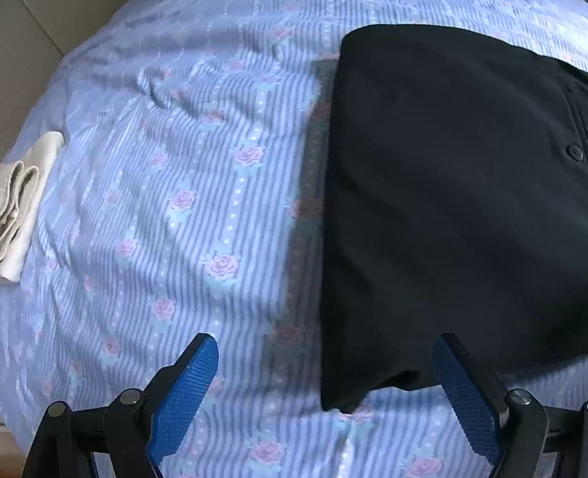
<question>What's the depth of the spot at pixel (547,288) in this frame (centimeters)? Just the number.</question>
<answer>12.9</answer>
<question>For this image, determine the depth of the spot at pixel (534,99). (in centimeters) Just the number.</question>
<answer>16.2</answer>
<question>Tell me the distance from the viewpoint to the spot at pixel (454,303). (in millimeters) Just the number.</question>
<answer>138</answer>
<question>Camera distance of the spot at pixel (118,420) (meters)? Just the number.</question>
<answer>0.058</answer>
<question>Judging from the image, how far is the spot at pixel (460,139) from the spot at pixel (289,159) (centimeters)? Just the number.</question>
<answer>12.3</answer>
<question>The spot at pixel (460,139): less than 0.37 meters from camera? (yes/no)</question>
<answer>Yes</answer>
